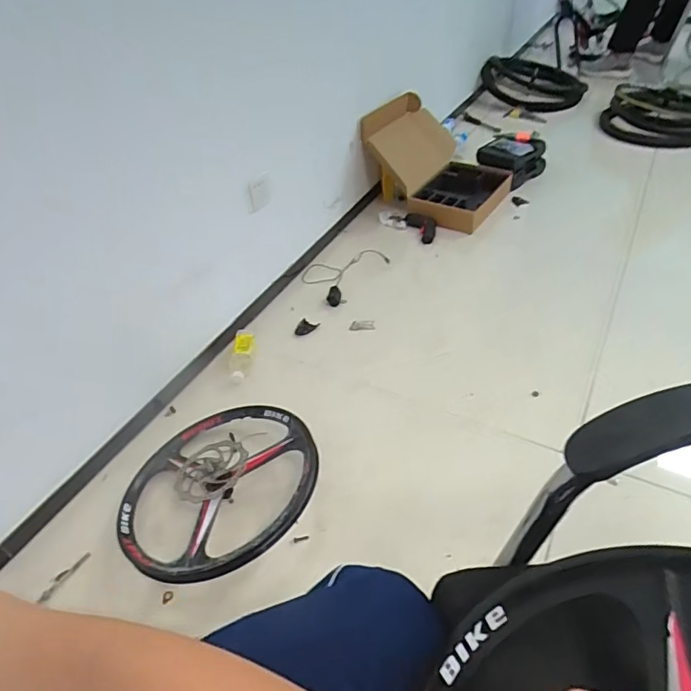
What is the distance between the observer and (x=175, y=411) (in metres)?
1.303

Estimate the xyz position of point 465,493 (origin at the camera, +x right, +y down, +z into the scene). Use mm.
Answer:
(273, 337, 1180)

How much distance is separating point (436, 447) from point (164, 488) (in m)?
0.621

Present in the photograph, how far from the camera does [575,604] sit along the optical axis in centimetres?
42.2

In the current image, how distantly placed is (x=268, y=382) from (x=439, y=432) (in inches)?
17.87

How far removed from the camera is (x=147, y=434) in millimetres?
1245

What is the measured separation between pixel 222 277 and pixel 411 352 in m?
0.532

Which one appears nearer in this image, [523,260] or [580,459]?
[580,459]

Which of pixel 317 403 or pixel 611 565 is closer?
pixel 611 565

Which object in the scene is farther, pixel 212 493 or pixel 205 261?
pixel 205 261

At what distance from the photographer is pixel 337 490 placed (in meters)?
1.144

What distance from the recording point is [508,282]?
164.9 cm

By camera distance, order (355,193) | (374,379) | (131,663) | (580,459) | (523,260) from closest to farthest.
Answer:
(131,663) → (580,459) → (374,379) → (523,260) → (355,193)

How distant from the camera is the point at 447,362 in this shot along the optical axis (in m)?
1.347

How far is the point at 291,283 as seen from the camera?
1655mm

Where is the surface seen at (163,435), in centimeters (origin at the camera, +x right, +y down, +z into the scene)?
(-43.2, 21.5, 123.5)

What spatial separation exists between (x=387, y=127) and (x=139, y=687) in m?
2.009

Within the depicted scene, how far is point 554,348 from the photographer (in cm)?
134.0

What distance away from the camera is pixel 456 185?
1.826 metres

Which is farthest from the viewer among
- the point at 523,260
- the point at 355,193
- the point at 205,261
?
the point at 355,193

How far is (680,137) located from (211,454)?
241.3 cm

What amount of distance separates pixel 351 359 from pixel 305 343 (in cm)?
14.4

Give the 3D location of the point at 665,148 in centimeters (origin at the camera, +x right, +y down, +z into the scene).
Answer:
(137.4, -84.4, 222.8)
